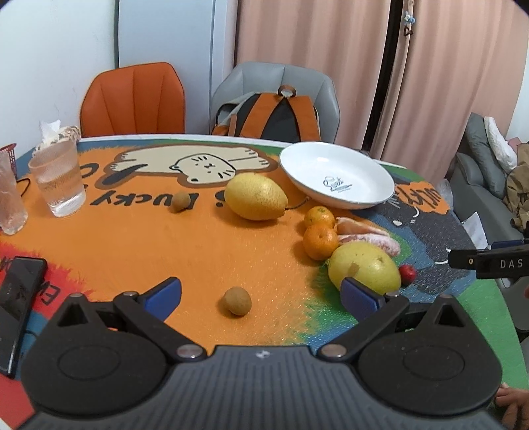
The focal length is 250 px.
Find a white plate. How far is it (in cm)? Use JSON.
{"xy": [337, 180], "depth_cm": 43.4}
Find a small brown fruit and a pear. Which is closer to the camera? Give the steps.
Small brown fruit: at (236, 300), depth: about 22.0 cm
Pear: at (256, 196), depth: about 29.9 cm
Comparison: 22.0 < 29.9
Closer: small brown fruit
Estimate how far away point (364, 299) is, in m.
0.104
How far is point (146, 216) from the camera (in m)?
0.323
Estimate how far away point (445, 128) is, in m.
1.413
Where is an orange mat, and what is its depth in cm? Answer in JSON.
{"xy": [132, 237], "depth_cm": 29.0}
